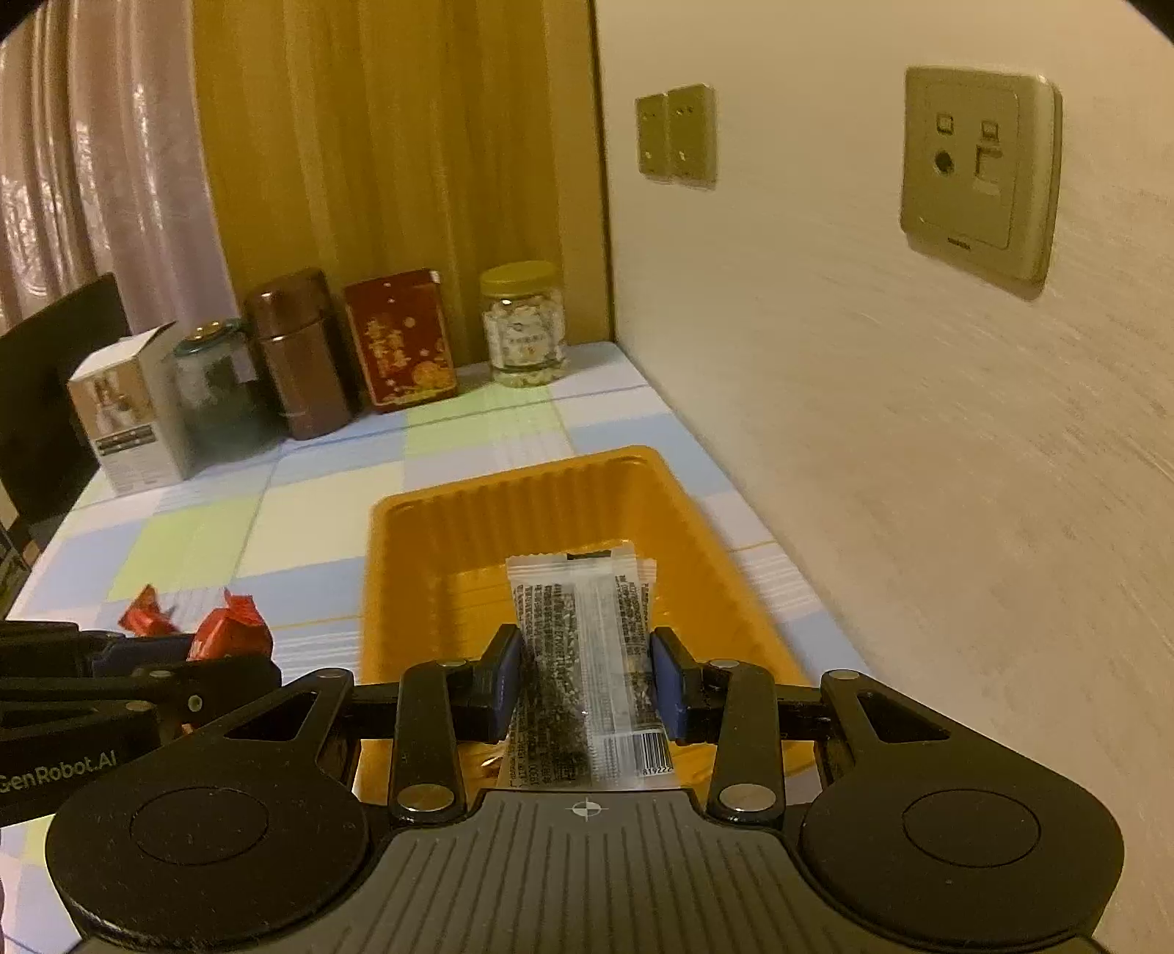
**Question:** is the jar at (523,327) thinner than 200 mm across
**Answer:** yes

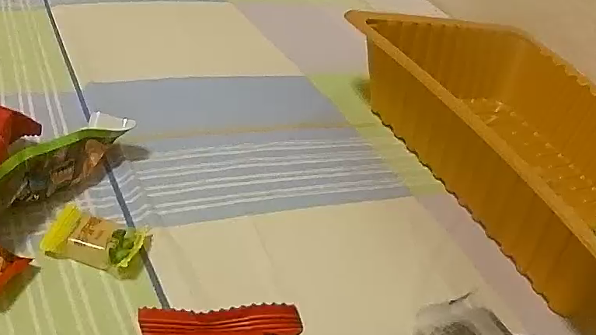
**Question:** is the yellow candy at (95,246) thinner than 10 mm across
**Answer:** no

